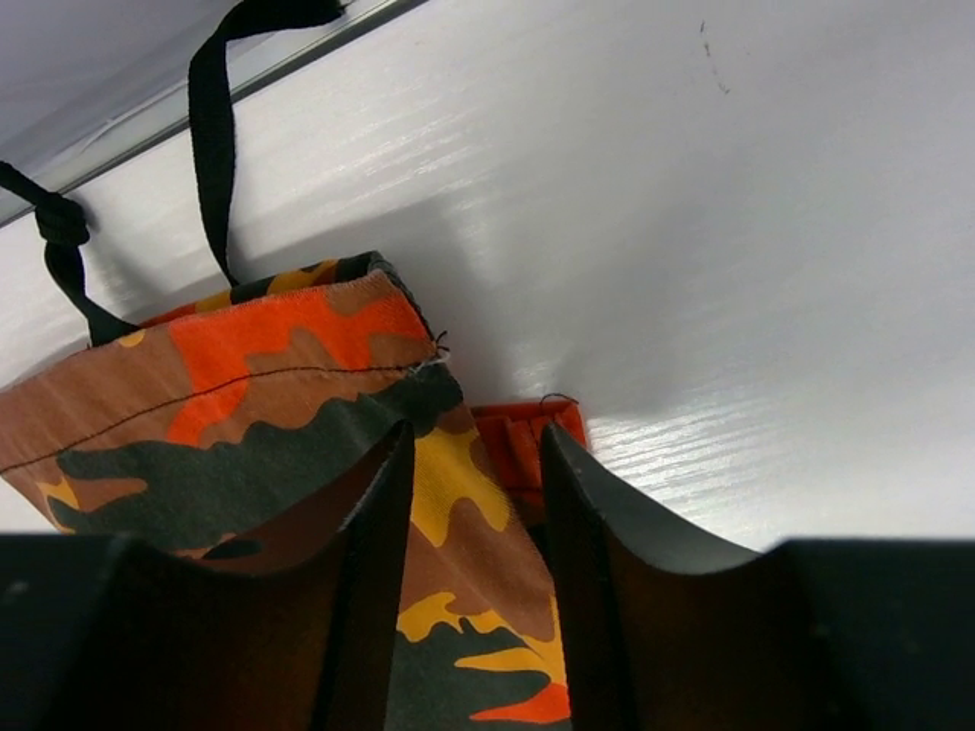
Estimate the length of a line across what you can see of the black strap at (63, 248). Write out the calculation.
Real size ≈ 1.4 cm
Opposite edges: (44, 260), (89, 234)
Size in pixels = √((89 - 44)² + (260 - 234)²) = 52 px
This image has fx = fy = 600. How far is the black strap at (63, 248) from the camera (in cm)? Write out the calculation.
Distance = focal length × real size / size in pixels = 600 × 1.4 / 52 = 16.2 cm
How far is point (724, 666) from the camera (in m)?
0.047
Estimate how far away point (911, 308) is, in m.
0.127
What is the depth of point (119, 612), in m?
0.035
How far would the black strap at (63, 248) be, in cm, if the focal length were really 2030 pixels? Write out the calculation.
Distance = focal length × real size / size in pixels = 2030 × 1.4 / 52 = 54.7 cm
